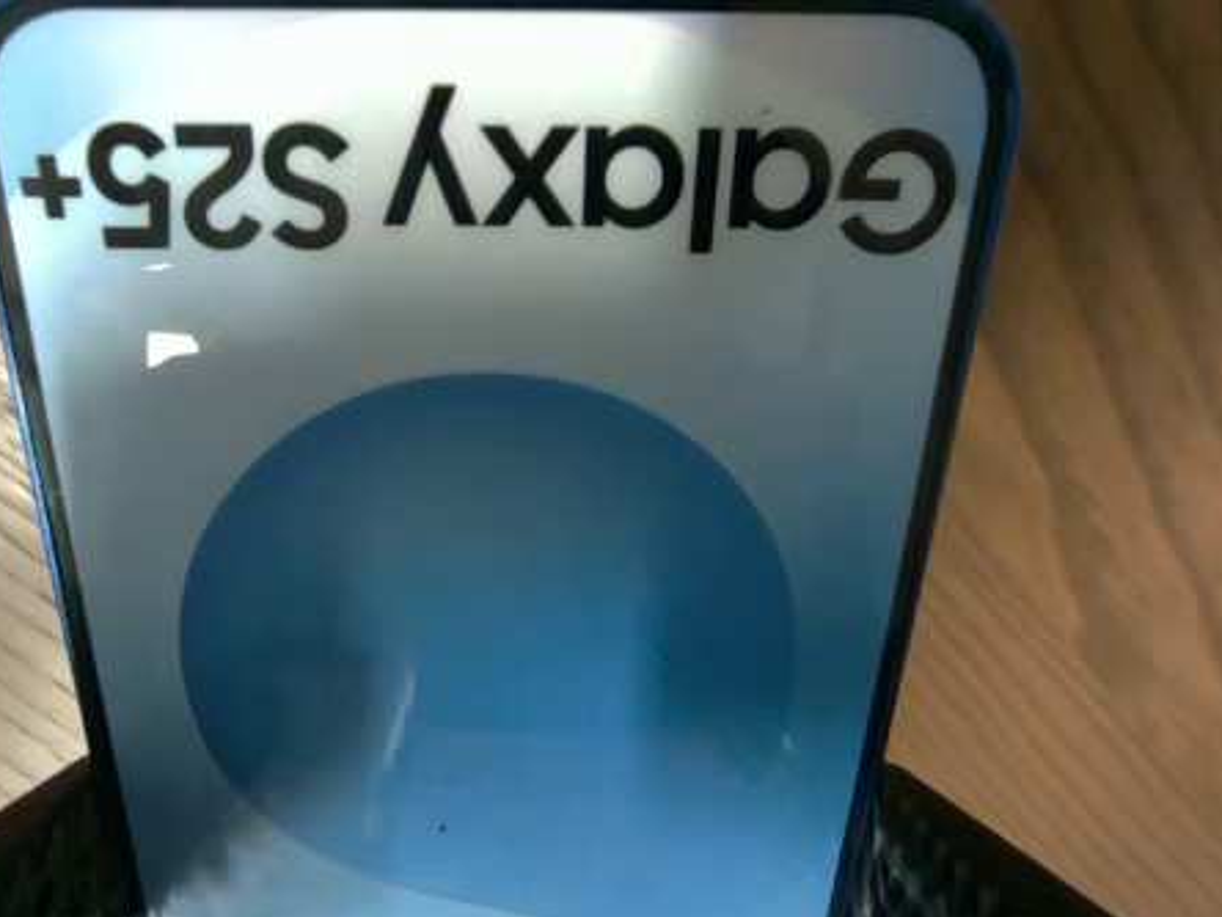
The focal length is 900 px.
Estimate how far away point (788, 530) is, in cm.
7.6
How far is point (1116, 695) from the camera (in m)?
0.180
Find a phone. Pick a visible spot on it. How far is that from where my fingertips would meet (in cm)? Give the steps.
Where the fingertips would meet: pixel (489, 814), depth: about 9.5 cm
Phone: pixel (488, 287), depth: about 6.8 cm
Forward = object depth - fingertip depth = 6.8 - 9.5 = -2.7 cm
Right of the fingertips: about 0.0 cm
Down from the fingertips: about -5.0 cm
Straight-line distance = sqrt(forward^2 + right^2 + down^2) = sqrt((-2.7)^2 + 0.0^2 + (-5.0)^2) = 5.7 cm
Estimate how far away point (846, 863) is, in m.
0.090
